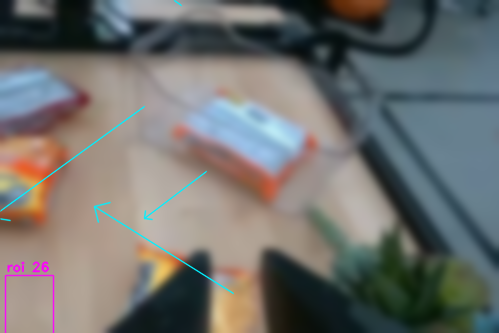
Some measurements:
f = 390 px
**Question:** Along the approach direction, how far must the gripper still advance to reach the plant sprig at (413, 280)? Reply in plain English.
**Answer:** Approximately 0.139 m.

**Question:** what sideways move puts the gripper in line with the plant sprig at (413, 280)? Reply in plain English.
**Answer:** Roughly 0.140 m to the right.

